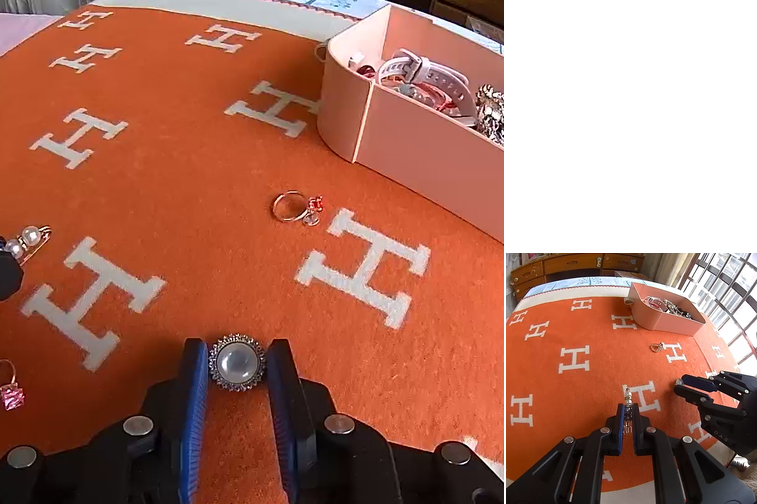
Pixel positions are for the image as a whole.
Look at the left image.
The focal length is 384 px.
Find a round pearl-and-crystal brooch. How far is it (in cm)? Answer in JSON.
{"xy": [237, 362], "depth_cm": 12.4}
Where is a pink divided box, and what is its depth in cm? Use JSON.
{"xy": [456, 180], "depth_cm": 15.1}
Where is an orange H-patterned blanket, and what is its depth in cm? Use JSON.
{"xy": [155, 180], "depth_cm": 18.0}
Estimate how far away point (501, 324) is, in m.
0.132
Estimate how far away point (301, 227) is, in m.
0.162
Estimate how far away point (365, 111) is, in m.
0.157
